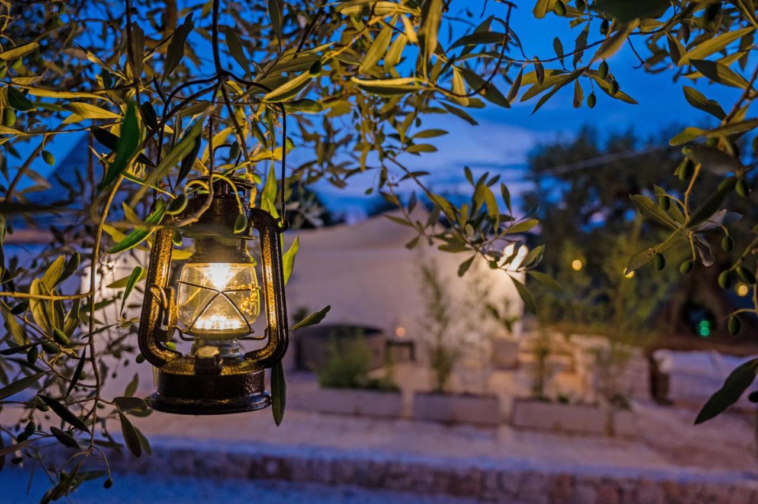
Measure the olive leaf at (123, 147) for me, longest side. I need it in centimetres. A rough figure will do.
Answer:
7
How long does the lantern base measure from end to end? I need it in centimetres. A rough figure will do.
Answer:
12
